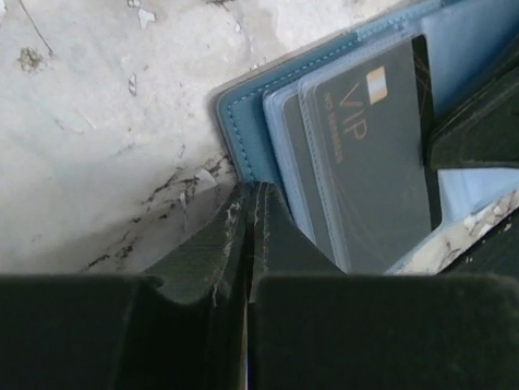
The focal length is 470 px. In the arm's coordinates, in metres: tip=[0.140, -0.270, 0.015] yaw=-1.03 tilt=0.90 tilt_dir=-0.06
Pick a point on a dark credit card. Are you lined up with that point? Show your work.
Dark credit card: pixel (369, 162)
Where the gripper would land if lowered vertically: (247, 189)
Offset right in the image ≈ 0.043 m
Offset up in the image ≈ 0.004 m
Image right, in the arm's axes = (cos(yaw), sin(yaw)) = (cos(-1.03), sin(-1.03)) = (0.515, -0.857)
Image up, in the arm's axes = (-sin(yaw), cos(yaw)) = (0.857, 0.515)
Move = offset right × image right + offset up × image up = 0.043 × (0.515, -0.857) + 0.004 × (0.857, 0.515) = (0.026, -0.035) m
Goal = tip + move = (0.140, -0.270) + (0.026, -0.035) = (0.166, -0.305) m
Distance to move = √(0.026² + (-0.035)²) = 0.044 m
Lined up (within 0.02 m)? 0.044 ≥ 0.02, so no
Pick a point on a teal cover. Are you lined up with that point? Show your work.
Teal cover: pixel (241, 129)
Where the gripper would land if lowered vertically: (247, 189)
Offset right in the image ≈ -0.005 m
Offset up in the image ≈ 0.021 m
Image right, in the arm's axes = (cos(yaw), sin(yaw)) = (cos(-1.03), sin(-1.03)) = (0.515, -0.857)
Image up, in the arm's axes = (-sin(yaw), cos(yaw)) = (0.857, 0.515)
Move = offset right × image right + offset up × image up = -0.005 × (0.515, -0.857) + 0.021 × (0.857, 0.515) = (0.015, 0.015) m
Goal = tip + move = (0.140, -0.270) + (0.015, 0.015) = (0.155, -0.255) m
Distance to move = √(0.015² + 0.015²) = 0.021 m
Lined up (within 0.02 m)? 0.021 ≥ 0.02, so no
